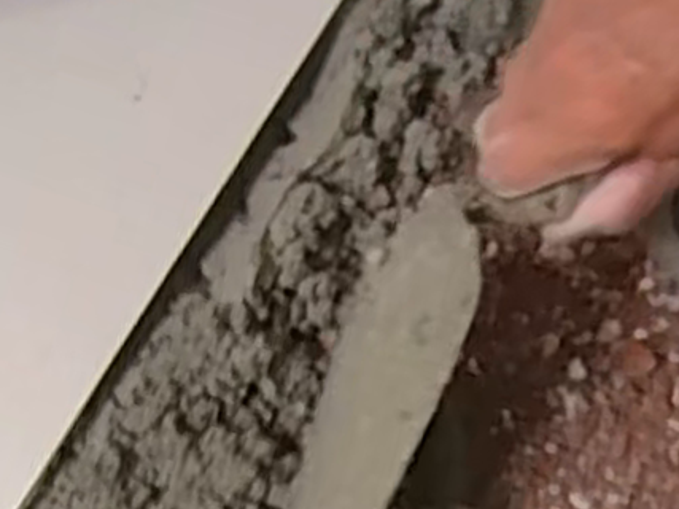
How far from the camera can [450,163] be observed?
1.761 feet

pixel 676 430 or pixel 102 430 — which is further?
pixel 676 430

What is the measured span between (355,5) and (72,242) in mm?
175

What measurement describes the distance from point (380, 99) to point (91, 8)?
0.138 meters

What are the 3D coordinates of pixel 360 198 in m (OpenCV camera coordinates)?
(0.008, -0.025, 0.513)

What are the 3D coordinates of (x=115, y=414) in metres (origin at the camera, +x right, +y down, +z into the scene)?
(-0.088, 0.063, 0.443)

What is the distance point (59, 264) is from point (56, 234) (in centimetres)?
1.4

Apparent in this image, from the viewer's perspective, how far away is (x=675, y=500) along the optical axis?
19.48 inches

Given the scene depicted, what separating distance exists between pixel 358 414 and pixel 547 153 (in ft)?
0.362

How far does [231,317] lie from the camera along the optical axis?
0.462 meters

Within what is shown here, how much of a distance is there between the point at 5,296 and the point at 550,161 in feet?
0.745

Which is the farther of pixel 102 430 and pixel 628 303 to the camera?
pixel 628 303

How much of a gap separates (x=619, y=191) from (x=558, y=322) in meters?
0.110

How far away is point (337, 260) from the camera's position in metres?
0.501

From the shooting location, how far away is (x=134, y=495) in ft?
1.452

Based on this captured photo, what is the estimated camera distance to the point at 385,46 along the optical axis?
53.8 cm

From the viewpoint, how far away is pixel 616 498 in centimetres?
49.1

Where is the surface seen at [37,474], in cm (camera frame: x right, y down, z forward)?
(-11.6, 8.5, 43.3)

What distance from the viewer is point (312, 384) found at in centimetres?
48.1

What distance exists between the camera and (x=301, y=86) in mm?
532
